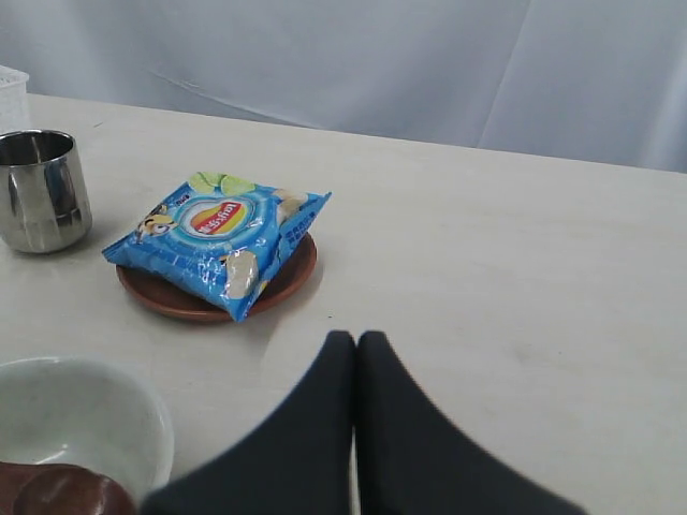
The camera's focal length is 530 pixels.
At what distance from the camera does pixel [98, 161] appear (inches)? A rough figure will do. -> Pixel [98, 161] sits about 24 in away.
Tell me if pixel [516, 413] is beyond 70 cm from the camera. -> No.
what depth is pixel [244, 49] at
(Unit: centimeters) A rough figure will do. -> About 90 cm from the camera.
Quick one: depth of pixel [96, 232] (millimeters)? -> Its depth is about 478 mm.
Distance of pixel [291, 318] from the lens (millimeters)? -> Maybe 396 mm.
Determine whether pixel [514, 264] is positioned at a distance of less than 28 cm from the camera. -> No.
